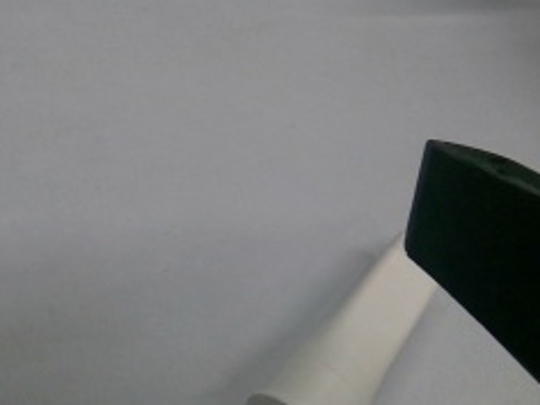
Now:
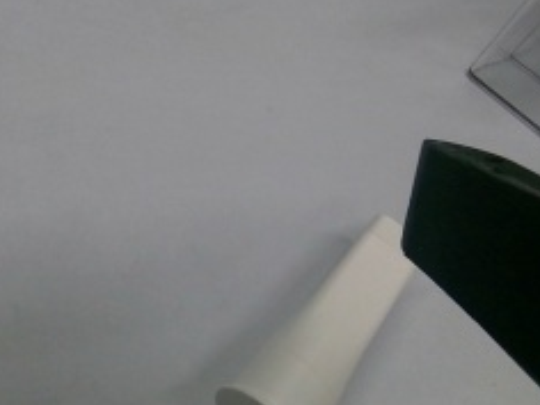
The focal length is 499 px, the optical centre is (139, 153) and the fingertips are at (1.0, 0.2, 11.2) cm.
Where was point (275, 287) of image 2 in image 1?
[300, 299]
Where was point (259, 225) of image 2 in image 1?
[284, 239]
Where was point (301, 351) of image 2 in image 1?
[330, 360]
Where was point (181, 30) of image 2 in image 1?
[207, 47]
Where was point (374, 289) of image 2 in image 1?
[398, 304]
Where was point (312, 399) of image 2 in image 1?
out of view
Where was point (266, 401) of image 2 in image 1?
out of view
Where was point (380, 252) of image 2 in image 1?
[403, 267]
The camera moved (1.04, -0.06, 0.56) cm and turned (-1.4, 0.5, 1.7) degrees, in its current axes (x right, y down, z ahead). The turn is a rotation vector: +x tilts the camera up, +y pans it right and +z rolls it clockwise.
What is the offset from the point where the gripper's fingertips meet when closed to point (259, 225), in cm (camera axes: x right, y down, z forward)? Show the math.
In image 1: (284, 239)
Lens distortion: small
Corrected for the turn = (284, 239) rotated by (1.4, -0.5, -1.7) degrees = (281, 222)
Parallax in x = 281 - 259 = 22 px
Pixels from centre = 281 - 139 = 142 px
Depth = (focal length * move right - pixels from centre * move ahead) / parallax = (499 * 1.04 - 142 * 0.56) / 22 = (518.96 - 79.52) / 22 = 439.44 / 22 = 20.0 cm
Right of the camera = (x - centre x) * depth / focal length = (259 - 139) * 20.0 / 499 = 4.8 cm
Down from the camera = (y - centre y) * depth / focal length = (225 - 153) * 20.0 / 499 = 2.9 cm
From the fingertips = (right, down, depth) - fingertips = (4.8, 2.9, 20.0) - (1.0, 0.2, 11.2) = (3.8, 2.7, 8.8) cm
Between the fingers? no
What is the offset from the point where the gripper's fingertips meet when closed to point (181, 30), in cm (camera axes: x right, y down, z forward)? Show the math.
In image 1: (207, 47)
Lens distortion: small
Corrected for the turn = (207, 47) rotated by (1.4, -0.5, -1.7) degrees = (200, 32)
Parallax in x = 200 - 181 = 19 px
Pixels from centre = 200 - 139 = 61 px
Depth = (focal length * move right - pixels from centre * move ahead) / parallax = (499 * 1.04 - 61 * 0.56) / 19 = (518.96 - 34.16) / 19 = 484.8 / 19 = 25.5 cm
Right of the camera = (x - centre x) * depth / focal length = (181 - 139) * 25.5 / 499 = 2.1 cm
Down from the camera = (y - centre y) * depth / focal length = (30 - 153) * 25.5 / 499 = -6.3 cm
From the fingertips = (right, down, depth) - fingertips = (2.1, -6.3, 25.5) - (1.0, 0.2, 11.2) = (1.1, -6.5, 14.3) cm
Between the fingers? no
